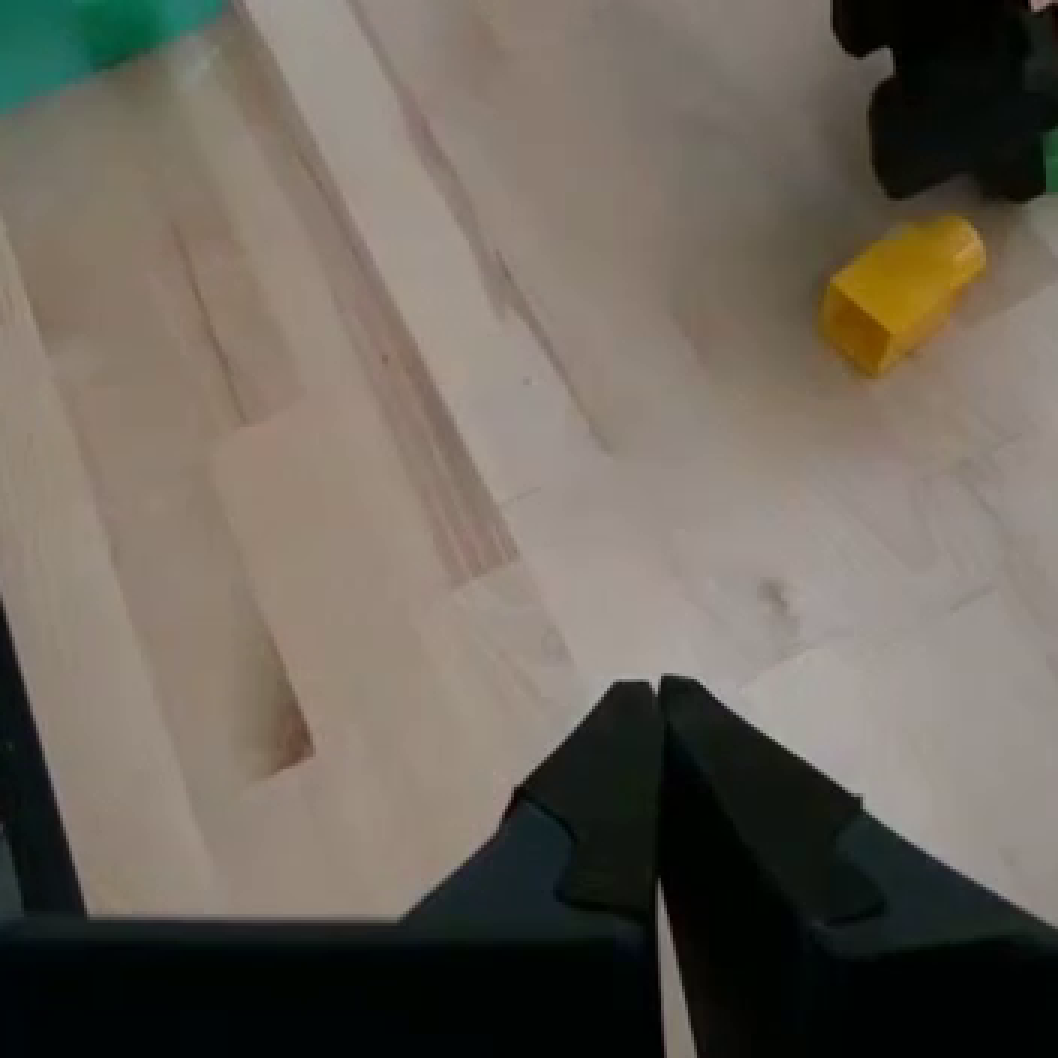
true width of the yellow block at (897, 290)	3.7 cm.
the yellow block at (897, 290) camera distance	33.9 cm.
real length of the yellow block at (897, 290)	6.3 cm.
